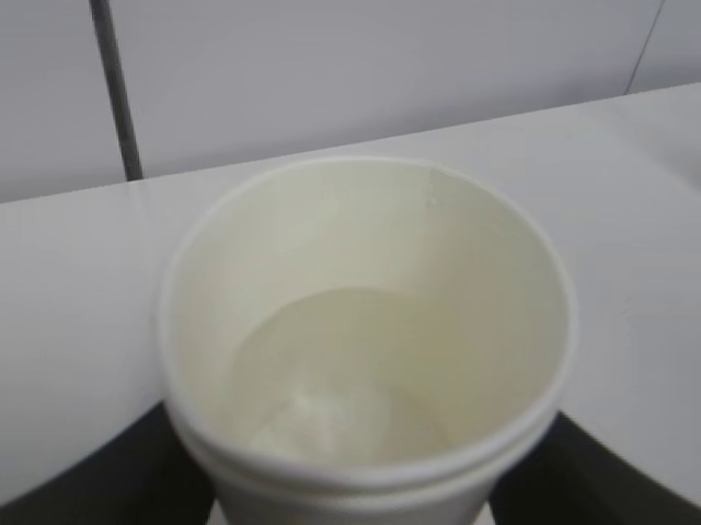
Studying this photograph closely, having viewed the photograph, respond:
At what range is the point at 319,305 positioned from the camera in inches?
5.44

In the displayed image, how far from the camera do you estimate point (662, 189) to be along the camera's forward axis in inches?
12.78

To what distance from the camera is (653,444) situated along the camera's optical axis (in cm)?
18.4

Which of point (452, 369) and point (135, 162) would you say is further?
point (135, 162)

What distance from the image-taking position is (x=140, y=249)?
0.240m

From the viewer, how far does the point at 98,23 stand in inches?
9.33

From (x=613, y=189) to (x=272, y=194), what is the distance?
0.268 meters

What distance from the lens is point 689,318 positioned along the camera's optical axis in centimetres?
23.6

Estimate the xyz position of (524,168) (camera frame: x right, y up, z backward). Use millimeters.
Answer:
(106, 46, -330)

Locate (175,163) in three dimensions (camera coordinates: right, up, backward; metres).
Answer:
(-0.096, 0.045, -0.297)

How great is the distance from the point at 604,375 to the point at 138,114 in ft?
0.791

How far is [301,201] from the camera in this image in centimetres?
12.0

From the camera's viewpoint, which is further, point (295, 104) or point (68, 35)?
point (295, 104)

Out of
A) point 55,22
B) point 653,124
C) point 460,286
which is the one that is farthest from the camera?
point 653,124

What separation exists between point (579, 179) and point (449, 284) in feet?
0.774

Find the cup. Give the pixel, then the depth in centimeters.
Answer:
(368,340), 14.7 centimeters

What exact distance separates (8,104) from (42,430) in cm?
15.1

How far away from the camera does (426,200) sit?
12.0cm
